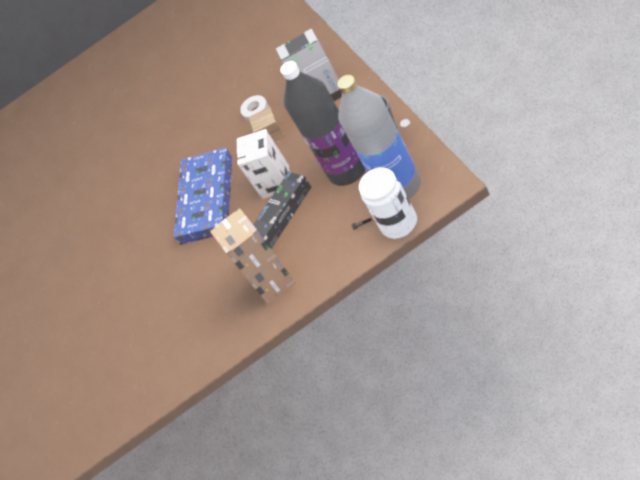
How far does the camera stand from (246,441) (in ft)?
9.726

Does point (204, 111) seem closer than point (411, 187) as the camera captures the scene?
No

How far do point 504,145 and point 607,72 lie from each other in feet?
1.329

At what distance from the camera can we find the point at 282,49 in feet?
6.967

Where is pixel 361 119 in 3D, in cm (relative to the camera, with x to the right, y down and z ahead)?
(7.5, -21.7, 182.0)

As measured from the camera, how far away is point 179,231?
2143 mm

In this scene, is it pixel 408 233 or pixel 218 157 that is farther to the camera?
pixel 218 157

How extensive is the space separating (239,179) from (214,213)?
0.117 meters

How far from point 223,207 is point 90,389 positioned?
0.462 meters

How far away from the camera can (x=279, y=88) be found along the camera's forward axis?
7.634 feet

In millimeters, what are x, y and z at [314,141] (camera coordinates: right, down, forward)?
(-11, -192, 1975)

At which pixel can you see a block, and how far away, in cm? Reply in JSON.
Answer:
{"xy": [267, 123], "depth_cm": 219.6}

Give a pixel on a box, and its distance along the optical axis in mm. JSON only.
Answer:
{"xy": [202, 195], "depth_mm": 2178}

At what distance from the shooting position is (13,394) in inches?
82.82

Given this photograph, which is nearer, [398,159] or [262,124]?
[398,159]

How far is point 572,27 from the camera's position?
3.397 metres

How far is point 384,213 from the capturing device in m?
1.885

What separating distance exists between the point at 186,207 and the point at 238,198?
4.46 inches

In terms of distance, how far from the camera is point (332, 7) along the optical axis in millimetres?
3928
